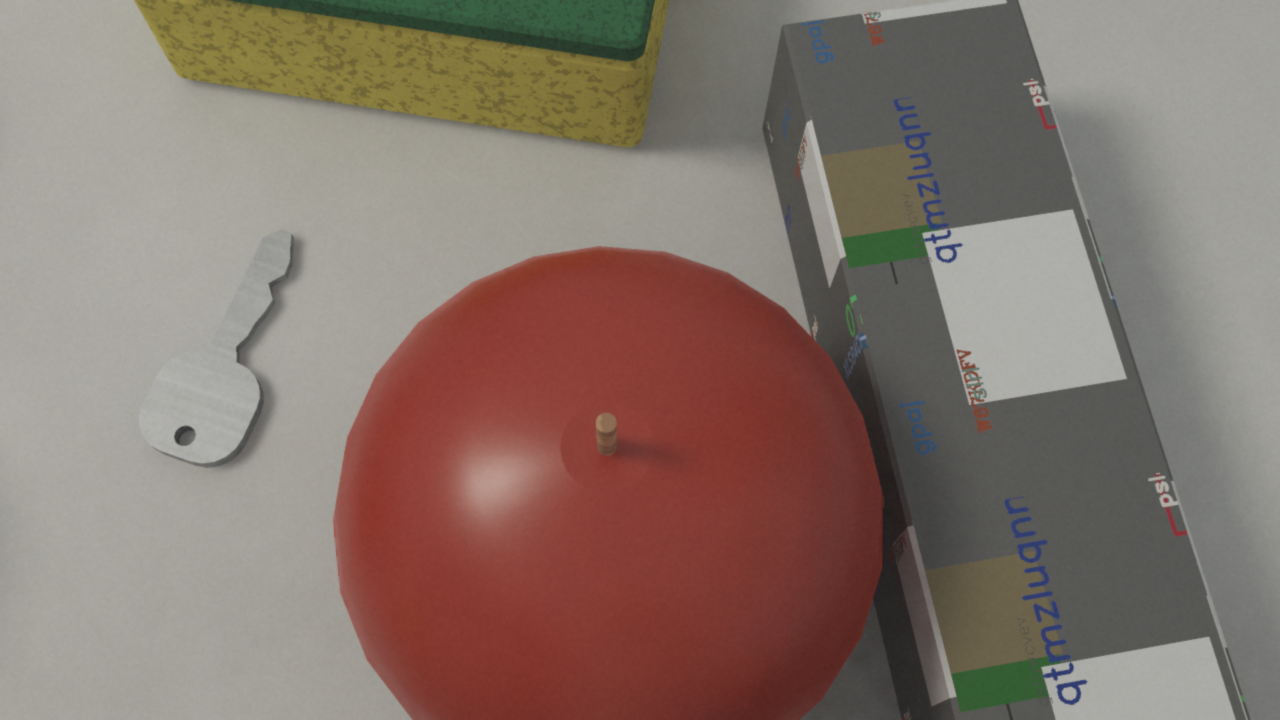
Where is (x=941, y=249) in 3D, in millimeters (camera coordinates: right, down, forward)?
(51, -19, 223)

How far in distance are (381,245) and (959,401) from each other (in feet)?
0.39

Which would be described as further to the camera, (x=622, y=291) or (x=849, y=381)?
(x=849, y=381)

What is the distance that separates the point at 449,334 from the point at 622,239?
85 millimetres

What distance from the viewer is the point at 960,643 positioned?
0.20 m

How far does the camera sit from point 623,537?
6.60 inches

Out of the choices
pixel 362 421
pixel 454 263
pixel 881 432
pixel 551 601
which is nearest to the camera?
pixel 551 601

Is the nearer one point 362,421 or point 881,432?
point 362,421

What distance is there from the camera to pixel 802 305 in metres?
0.26

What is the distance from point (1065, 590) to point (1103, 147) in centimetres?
11.0

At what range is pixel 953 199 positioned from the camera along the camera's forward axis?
0.23 m

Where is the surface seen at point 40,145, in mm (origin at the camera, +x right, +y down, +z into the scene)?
(-122, -44, 271)

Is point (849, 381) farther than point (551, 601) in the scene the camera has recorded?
Yes

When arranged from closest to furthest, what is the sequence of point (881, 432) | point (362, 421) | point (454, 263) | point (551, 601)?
point (551, 601), point (362, 421), point (881, 432), point (454, 263)

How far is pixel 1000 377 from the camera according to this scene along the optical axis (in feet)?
0.71

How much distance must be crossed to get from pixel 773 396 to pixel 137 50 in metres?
0.17

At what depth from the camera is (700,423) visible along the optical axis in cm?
17.3

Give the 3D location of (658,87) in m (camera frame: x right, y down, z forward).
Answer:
(0.004, -0.057, 0.278)

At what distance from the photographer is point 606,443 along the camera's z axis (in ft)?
0.54

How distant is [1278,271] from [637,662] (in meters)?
0.17

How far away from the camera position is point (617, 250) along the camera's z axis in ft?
0.66

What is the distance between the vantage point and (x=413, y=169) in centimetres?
27.0

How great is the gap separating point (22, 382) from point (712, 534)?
15.3 centimetres
